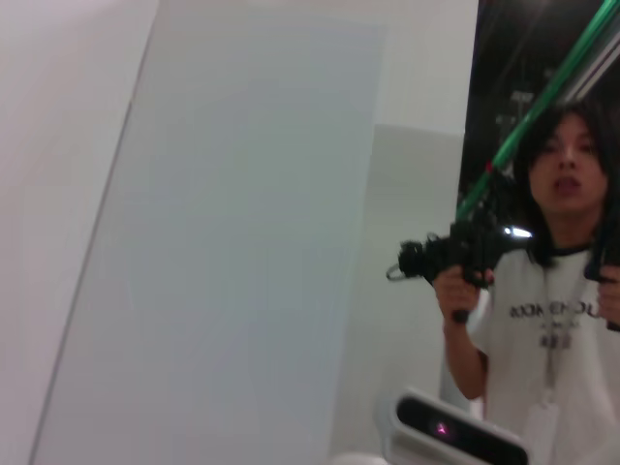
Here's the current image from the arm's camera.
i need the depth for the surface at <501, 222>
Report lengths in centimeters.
Roughly 119.9 cm from the viewpoint.

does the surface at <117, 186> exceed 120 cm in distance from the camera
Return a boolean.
false

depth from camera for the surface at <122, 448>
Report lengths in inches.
The surface at <122, 448> sits about 30.3 in away.

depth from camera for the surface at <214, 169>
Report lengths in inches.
The surface at <214, 169> sits about 35.1 in away.

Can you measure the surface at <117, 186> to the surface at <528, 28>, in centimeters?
The distance is about 329.7 cm.

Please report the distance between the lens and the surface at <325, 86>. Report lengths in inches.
That's 36.9 in.

